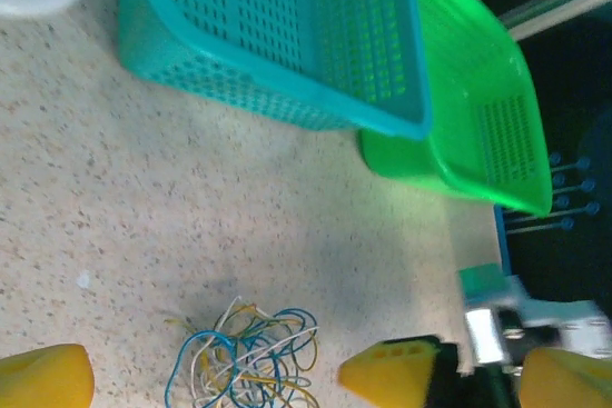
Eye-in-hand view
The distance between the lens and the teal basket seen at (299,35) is 42.2 cm.
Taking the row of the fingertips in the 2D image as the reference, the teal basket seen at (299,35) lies above it.
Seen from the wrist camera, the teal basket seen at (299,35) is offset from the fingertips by 0.7 cm left.
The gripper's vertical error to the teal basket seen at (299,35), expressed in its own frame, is 3.5 cm up.
